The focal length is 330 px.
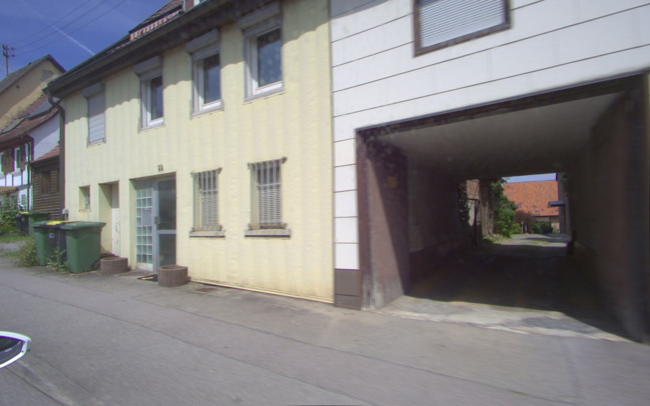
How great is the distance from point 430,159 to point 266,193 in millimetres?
3429

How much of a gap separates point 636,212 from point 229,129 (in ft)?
18.5

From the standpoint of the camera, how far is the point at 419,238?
21.5 ft

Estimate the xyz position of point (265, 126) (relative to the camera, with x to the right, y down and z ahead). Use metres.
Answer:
(-0.98, -1.32, 5.49)

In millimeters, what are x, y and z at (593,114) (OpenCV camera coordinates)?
(3345, -1131, 4138)

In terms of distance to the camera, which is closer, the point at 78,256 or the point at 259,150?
the point at 259,150

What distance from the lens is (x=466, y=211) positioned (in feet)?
41.9

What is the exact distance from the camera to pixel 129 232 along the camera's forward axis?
24.5ft

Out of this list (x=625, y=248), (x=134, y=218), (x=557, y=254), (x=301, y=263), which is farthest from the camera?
(x=557, y=254)

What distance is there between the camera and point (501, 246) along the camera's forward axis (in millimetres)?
13285

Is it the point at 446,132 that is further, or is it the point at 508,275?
the point at 508,275

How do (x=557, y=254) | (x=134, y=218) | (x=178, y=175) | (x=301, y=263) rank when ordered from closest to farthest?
(x=301, y=263), (x=178, y=175), (x=134, y=218), (x=557, y=254)

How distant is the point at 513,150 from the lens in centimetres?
612

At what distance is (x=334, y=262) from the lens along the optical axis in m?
4.70

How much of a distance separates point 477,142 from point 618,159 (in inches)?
78.3

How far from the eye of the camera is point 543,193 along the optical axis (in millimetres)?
45732

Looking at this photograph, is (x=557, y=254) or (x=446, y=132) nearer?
(x=446, y=132)

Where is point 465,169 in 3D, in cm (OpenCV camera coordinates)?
(350, -95, 829)

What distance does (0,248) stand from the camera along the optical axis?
11.2 meters

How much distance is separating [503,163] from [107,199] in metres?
9.56

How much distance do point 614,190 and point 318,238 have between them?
142 inches

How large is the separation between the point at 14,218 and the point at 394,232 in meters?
19.1

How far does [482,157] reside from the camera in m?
6.68
